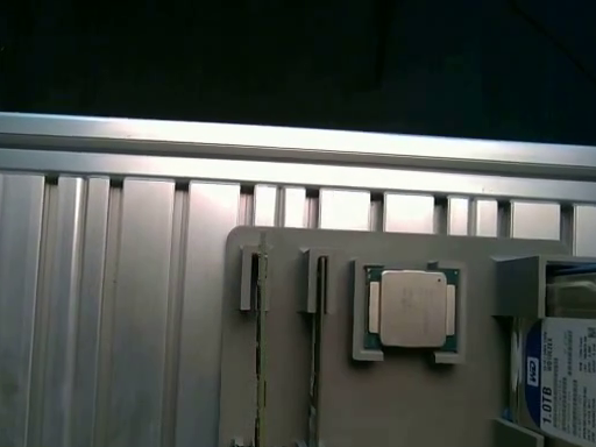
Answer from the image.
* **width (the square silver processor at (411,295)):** 3.8 centimeters
